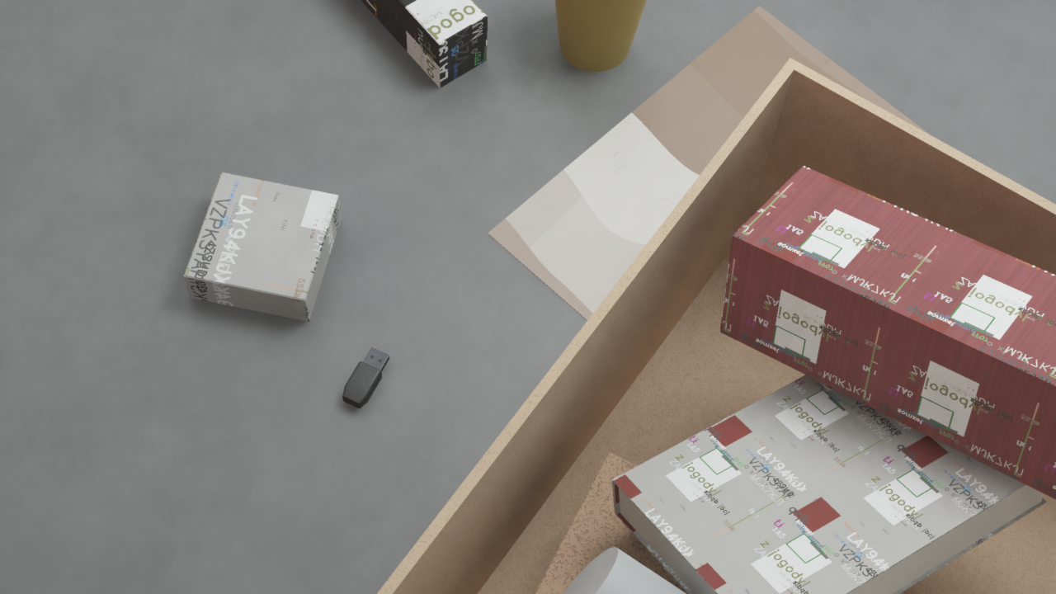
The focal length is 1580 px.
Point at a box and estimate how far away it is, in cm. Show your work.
Location: (263, 247)
Opposite edges: (200, 233), (328, 259)
Span in pixels = sqrt((328 - 200)^2 + (259 - 233)^2) = 131 px
Real span ≈ 7.7 cm
Depth = focal length * real span / span in pixels = 1580 * 7.7 / 131 = 92.9 cm
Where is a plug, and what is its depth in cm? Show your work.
Location: (365, 379)
Opposite edges: (350, 404), (381, 351)
Span in pixels = sqrt((381 - 350)^2 + (404 - 351)^2) = 61 px
Real span ≈ 3.8 cm
Depth = focal length * real span / span in pixels = 1580 * 3.8 / 61 = 98.4 cm
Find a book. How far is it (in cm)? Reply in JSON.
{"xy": [813, 500], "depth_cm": 75.7}
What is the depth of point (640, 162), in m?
1.012
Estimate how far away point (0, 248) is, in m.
0.964
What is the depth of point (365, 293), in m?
0.959
